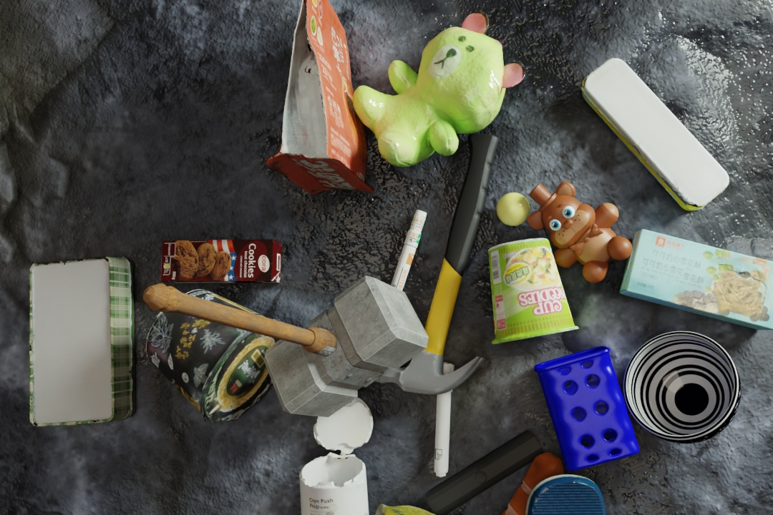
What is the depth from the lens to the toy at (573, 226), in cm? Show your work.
Opposite edges: (537, 184), (604, 278)
Actual size across the view: about 13.2 cm
Size in the image = sqrt((604 - 537)^2 + (278 - 184)^2) = 115 px
Focal length: about 660 px
Distance = focal length * actual size / size in the image = 660 * 13.2 / 115 = 75.8 cm
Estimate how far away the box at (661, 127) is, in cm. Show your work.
Opposite edges: (594, 69), (713, 199)
Actual size across the view: about 21.0 cm
Size in the image = sqrt((713 - 594)^2 + (199 - 69)^2) = 176 px
Distance = focal length * actual size / size in the image = 660 * 21.0 / 176 = 78.8 cm
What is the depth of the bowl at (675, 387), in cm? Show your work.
Opposite edges: (623, 387), (740, 387)
Actual size across the view: about 12.9 cm
Size in the image = 740 - 623 = 117 px
Distance = focal length * actual size / size in the image = 660 * 12.9 / 117 = 72.8 cm
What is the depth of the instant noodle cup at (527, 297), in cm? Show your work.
Opposite edges: (518, 240), (535, 337)
Actual size across the view: about 11.1 cm
Size in the image = sqrt((535 - 518)^2 + (337 - 240)^2) = 98 px
Distance = focal length * actual size / size in the image = 660 * 11.1 / 98 = 74.8 cm
